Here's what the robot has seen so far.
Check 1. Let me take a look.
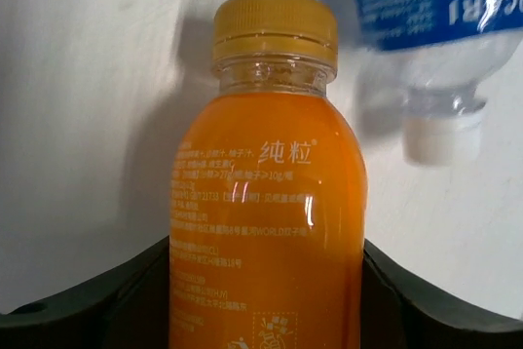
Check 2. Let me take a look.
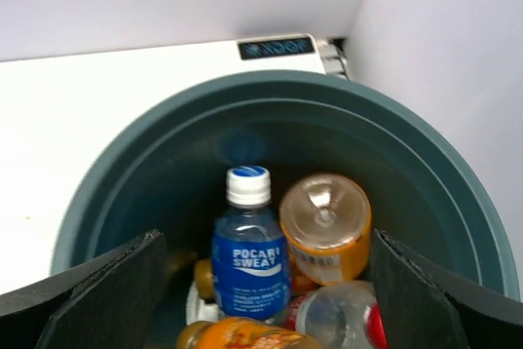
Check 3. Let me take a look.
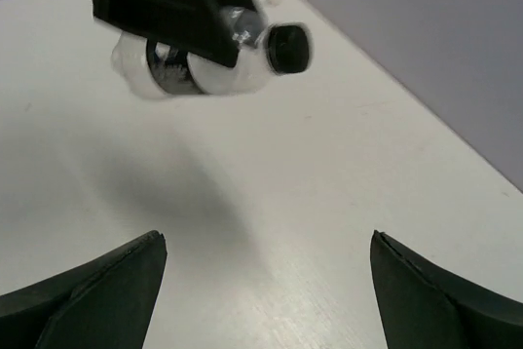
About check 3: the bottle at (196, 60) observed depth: 25.5 centimetres
